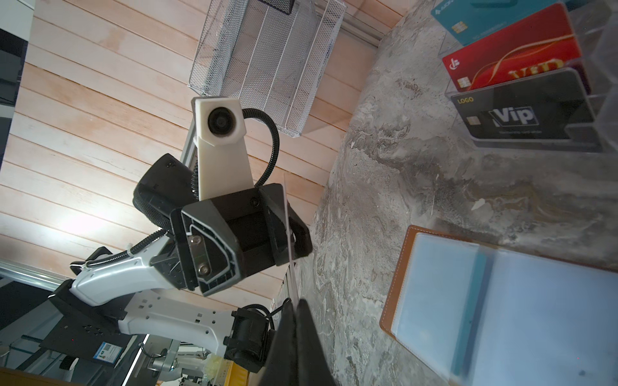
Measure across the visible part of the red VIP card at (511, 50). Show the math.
Physical size: about 3.4 cm
Edge pixels: (502, 29), (524, 77)
Apparent size = sqrt((524 - 502)^2 + (77 - 29)^2) = 53 px
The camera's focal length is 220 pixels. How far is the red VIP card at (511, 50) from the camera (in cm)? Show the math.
Depth = focal length * physical size / apparent size = 220 * 3.4 / 53 = 14.1 cm
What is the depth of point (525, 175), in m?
0.165
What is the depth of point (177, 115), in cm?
65.9
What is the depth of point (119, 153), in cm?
66.3
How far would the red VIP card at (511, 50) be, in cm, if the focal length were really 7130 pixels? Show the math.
Depth = focal length * physical size / apparent size = 7130 * 3.4 / 53 = 457.4 cm
